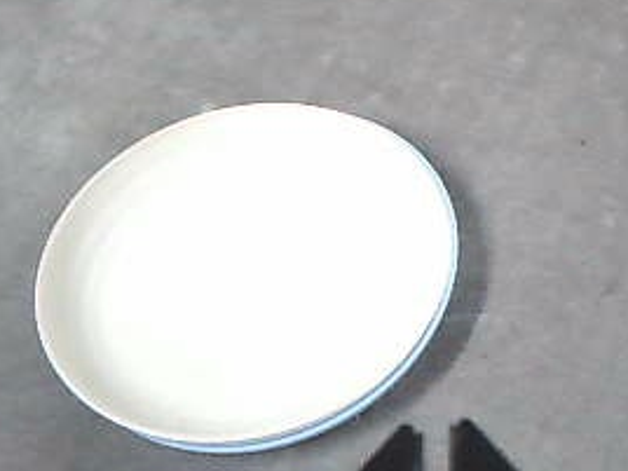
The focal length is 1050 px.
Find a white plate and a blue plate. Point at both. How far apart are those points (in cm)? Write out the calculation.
White plate: pixel (244, 268), depth ~ 53.8 cm
Blue plate: pixel (413, 345), depth ~ 48.7 cm
Offset across the image ~ 9.3 cm
Depth offset = 53.8 - 48.7 = 5.1 cm
Distance = sqrt(offset across the image**2 + depth offset**2) = sqrt(9.3**2 + 5.1**2) = 10.6 cm
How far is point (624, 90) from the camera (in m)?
0.582
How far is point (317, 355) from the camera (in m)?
0.502
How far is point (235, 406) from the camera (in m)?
0.491
